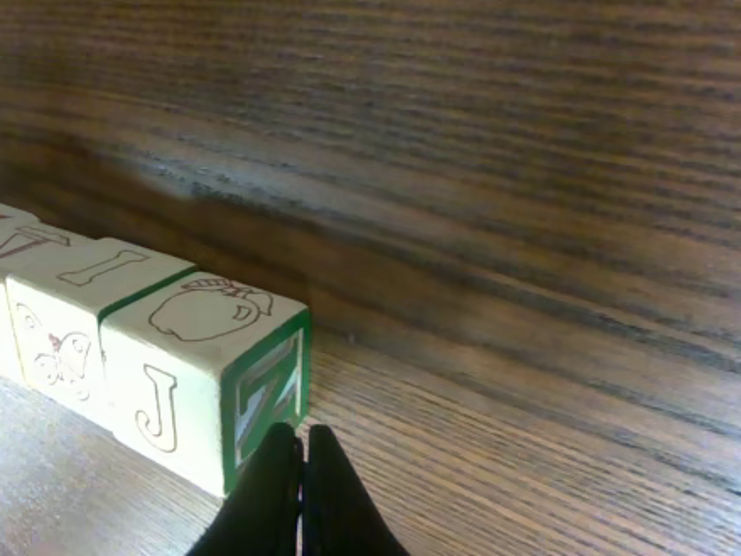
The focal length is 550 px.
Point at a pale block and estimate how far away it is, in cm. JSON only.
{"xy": [206, 343], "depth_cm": 9.8}
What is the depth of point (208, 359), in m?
0.094
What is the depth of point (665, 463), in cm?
8.6
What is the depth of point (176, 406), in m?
0.098
